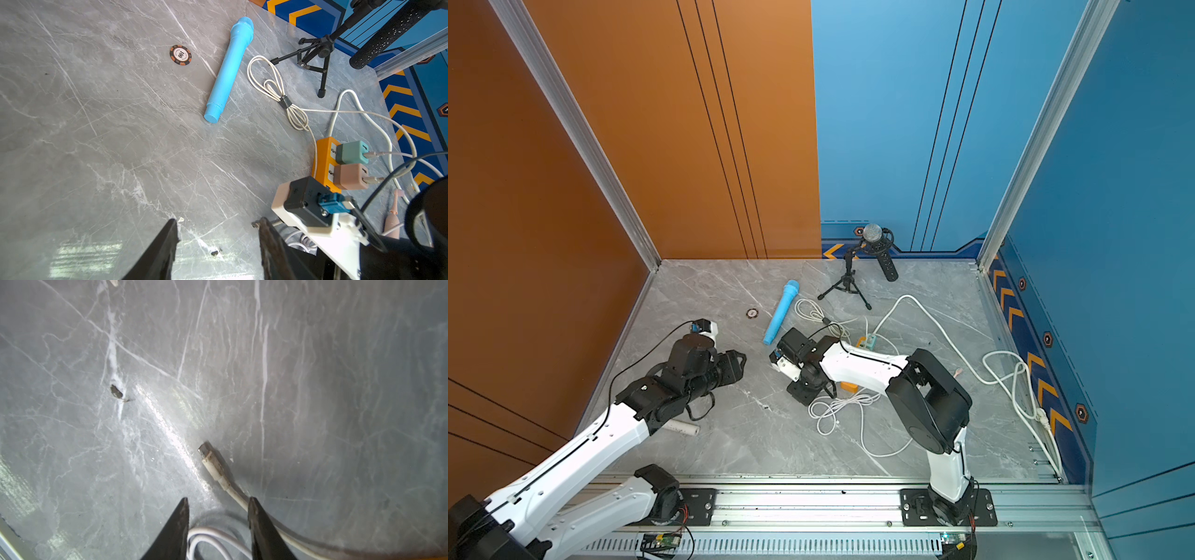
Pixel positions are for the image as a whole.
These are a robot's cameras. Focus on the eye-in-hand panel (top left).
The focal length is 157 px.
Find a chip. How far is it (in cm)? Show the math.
Location: (180, 54)
Endpoints: (171, 48), (190, 61)
Size in pixels = √((190 − 171)² + (61 − 48)²) = 23 px
Physical size ≈ 4.1 cm
Depth = focal length × physical size / size in pixels = 157 × 4.1 / 23 = 28.0 cm
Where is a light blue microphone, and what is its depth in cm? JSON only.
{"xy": [229, 70], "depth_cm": 28.8}
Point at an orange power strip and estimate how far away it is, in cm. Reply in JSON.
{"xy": [323, 154], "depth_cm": 33.6}
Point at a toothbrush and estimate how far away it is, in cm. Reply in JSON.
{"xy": [392, 219], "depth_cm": 38.0}
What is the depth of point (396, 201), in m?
0.407
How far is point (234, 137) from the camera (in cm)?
29.0
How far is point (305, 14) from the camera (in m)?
0.483
